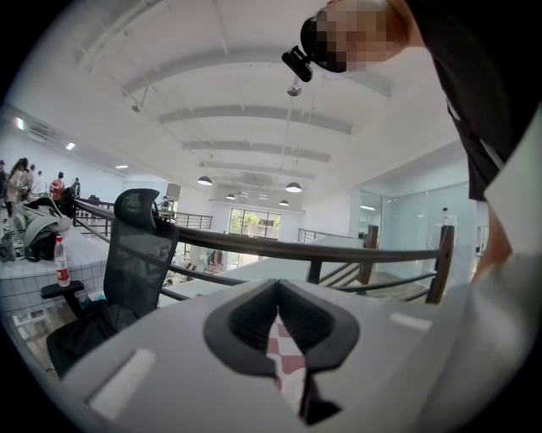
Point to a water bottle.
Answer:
(60, 260)

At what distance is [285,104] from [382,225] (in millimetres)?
4220

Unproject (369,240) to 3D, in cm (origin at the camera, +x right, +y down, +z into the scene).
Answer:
(175.7, 44.8, 200.3)

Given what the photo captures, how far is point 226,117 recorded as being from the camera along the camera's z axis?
9.073 feet

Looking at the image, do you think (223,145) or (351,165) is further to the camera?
(223,145)

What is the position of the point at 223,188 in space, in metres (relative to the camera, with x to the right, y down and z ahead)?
(-2.863, -1.597, 6.875)

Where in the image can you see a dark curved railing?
(339, 251)

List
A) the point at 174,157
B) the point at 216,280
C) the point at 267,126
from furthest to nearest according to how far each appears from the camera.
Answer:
the point at 174,157, the point at 267,126, the point at 216,280

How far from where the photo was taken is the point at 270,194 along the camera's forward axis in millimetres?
6909

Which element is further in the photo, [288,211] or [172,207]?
[288,211]

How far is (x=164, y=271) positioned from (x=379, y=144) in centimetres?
328.2

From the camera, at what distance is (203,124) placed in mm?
2993

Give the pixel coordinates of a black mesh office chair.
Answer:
(140,253)

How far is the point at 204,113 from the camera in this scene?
2520 mm

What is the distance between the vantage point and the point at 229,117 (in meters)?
2.700

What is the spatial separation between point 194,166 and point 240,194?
2.745 m

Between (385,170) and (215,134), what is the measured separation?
15.147 feet

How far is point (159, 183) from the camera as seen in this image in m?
4.590

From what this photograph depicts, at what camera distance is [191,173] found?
15.942 ft

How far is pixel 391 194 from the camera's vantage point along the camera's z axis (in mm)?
3005
